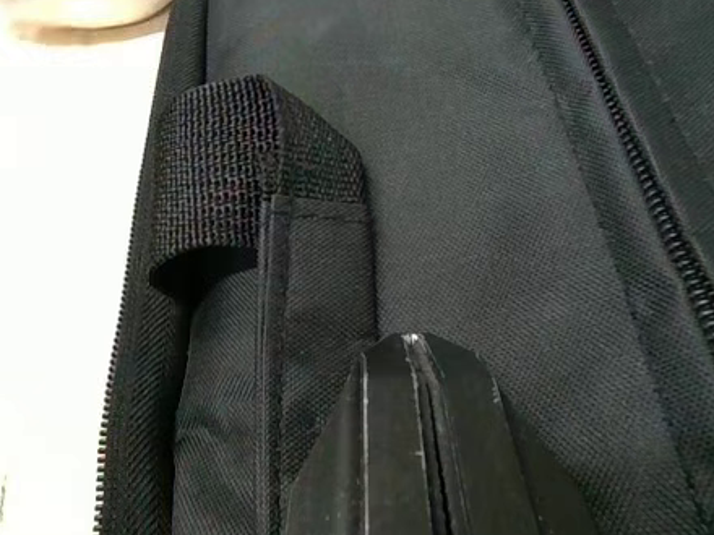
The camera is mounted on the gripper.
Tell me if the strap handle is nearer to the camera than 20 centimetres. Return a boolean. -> true
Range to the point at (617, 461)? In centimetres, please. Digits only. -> 8.0
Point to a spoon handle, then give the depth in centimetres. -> can't see any spoon handle
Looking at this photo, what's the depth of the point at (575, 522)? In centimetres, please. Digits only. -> 6.2
